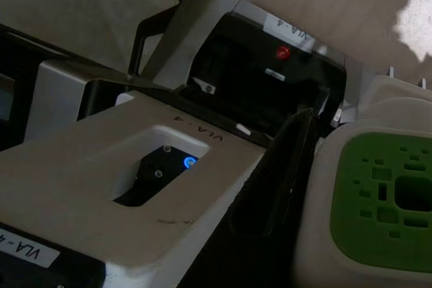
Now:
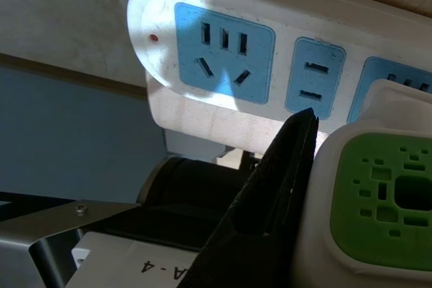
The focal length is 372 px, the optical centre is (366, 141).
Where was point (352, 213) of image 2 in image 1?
on the gripper
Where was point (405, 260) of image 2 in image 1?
on the gripper
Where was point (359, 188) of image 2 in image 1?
on the gripper
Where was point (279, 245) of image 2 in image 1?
on the gripper
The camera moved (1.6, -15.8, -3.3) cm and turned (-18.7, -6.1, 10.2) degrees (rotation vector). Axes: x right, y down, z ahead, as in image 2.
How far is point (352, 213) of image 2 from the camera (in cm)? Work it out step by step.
Match in image 1: it moves with the camera, so can't triangulate
Depth by eye: about 8.2 cm
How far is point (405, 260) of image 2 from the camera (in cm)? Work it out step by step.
Match in image 1: it moves with the camera, so can't triangulate
Depth by eye: about 7.6 cm
